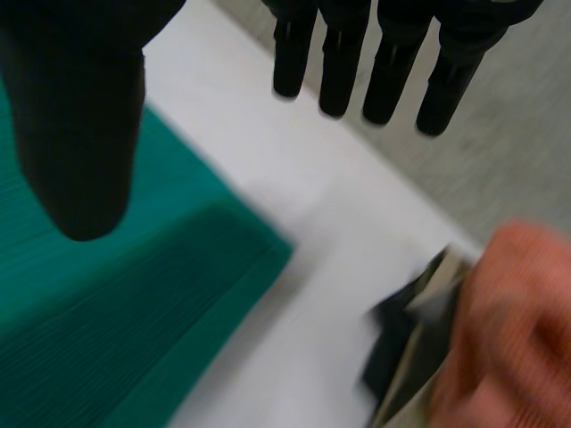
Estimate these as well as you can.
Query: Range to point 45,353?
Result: 149 millimeters.
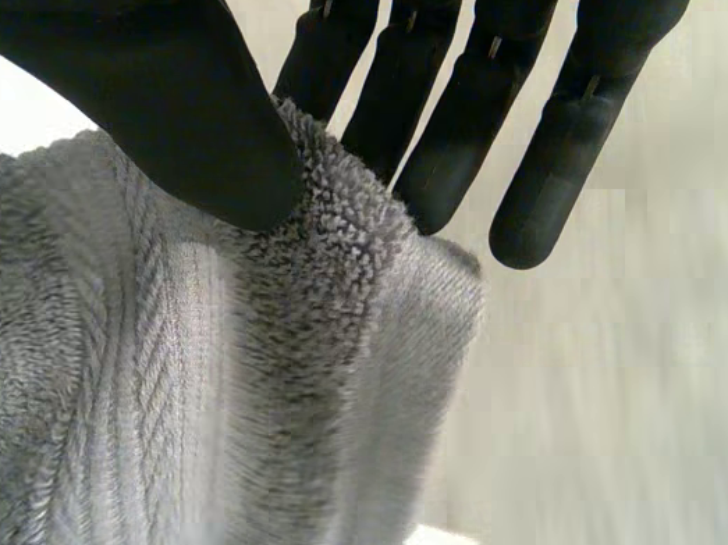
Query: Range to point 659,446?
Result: 517 millimeters.
